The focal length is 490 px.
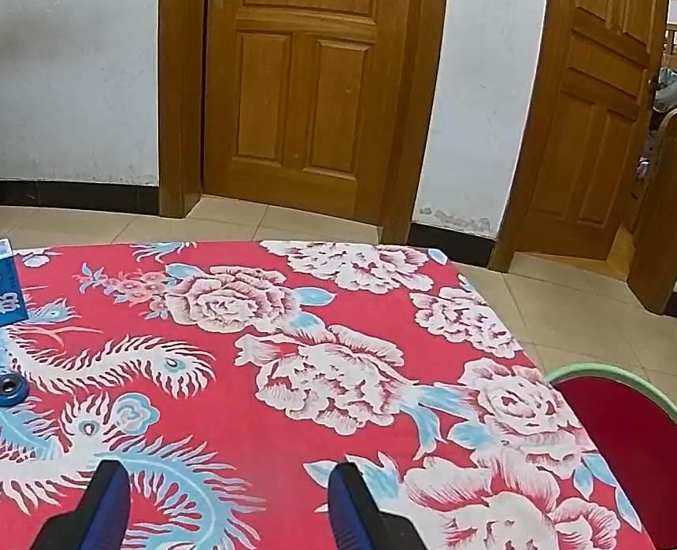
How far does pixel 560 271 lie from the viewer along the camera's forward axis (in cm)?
208.6

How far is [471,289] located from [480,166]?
1354mm

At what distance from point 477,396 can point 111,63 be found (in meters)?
1.78

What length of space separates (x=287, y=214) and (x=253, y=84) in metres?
0.57

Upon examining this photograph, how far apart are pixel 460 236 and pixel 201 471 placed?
68.17 inches

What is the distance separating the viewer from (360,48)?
5.762ft

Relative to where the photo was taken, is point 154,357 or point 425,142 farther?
point 425,142

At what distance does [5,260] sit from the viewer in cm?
31.5

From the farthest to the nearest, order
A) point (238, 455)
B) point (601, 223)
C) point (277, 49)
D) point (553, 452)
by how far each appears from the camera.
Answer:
point (601, 223), point (277, 49), point (553, 452), point (238, 455)

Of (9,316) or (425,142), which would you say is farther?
(425,142)

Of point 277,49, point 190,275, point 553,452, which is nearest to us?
point 553,452

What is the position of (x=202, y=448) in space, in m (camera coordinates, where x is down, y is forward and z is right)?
(0.105, 0.272, -0.081)

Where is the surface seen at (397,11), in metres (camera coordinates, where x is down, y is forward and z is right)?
(-1.011, 1.662, 0.274)

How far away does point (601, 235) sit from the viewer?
7.435 ft

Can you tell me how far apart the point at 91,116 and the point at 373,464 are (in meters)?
1.86

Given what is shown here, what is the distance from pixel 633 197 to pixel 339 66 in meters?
1.96

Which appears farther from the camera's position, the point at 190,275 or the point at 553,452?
the point at 190,275

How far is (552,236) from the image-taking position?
2.17 meters

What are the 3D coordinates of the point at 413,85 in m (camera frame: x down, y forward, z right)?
(-0.669, 1.615, 0.287)

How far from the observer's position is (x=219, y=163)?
2042mm

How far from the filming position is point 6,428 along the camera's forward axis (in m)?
0.25

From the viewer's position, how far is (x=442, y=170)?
1.75 m

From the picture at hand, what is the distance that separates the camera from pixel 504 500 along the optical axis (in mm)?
272
